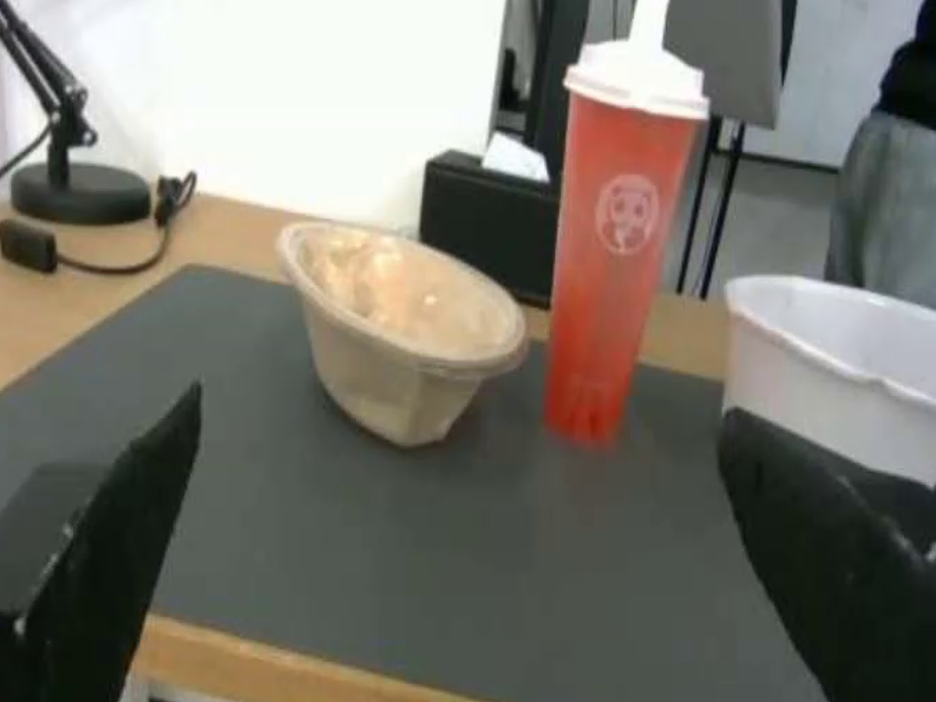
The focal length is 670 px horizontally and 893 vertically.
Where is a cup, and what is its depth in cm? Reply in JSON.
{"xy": [639, 105], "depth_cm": 38.4}
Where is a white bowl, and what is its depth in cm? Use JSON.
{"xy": [445, 323], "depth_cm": 49.5}
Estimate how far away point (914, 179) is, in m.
1.13
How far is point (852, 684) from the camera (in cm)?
9.3
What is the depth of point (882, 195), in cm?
118.4
